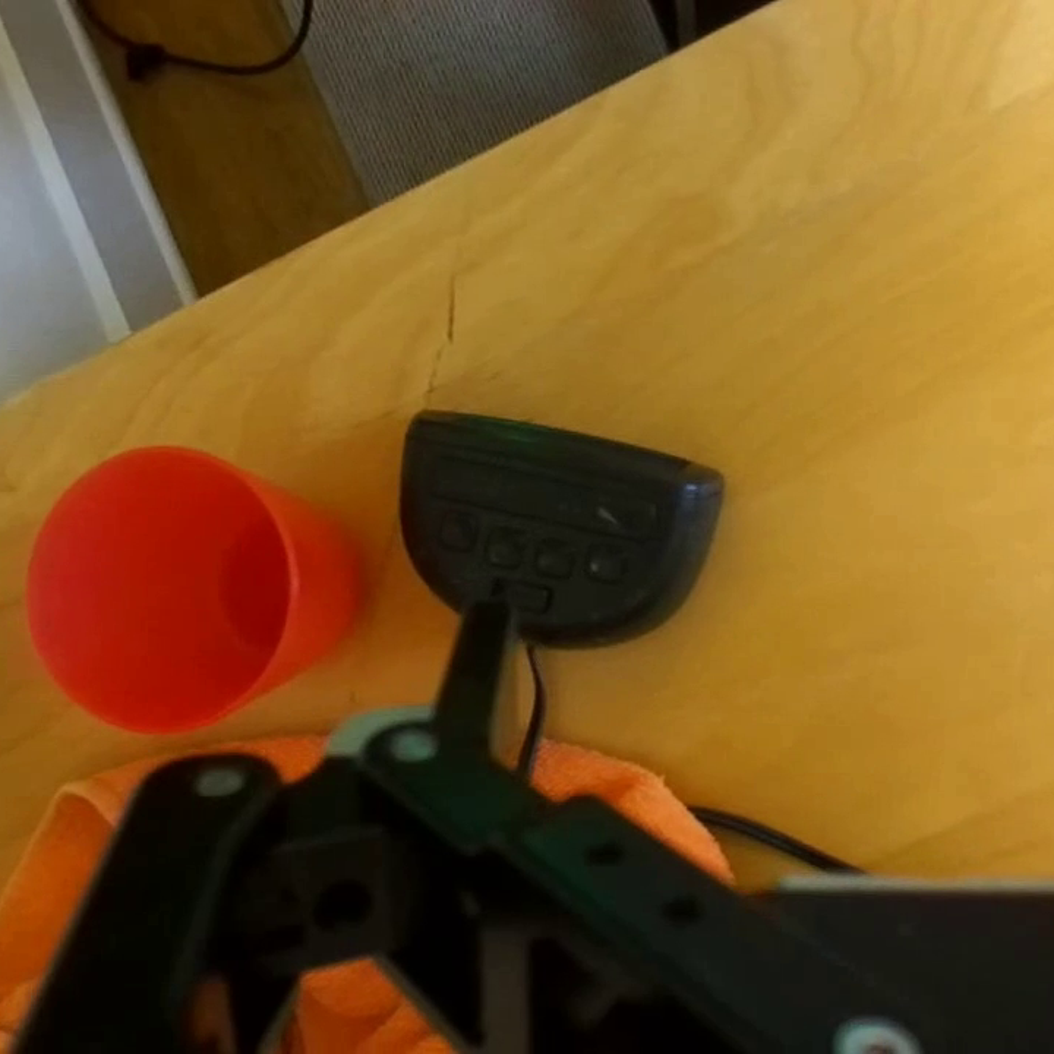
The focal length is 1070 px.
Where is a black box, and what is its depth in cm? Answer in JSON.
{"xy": [564, 514], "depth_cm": 31.5}
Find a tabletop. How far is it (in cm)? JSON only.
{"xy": [901, 441], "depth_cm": 34.5}
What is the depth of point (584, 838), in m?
0.09
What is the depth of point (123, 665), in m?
0.31
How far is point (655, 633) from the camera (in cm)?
35.2
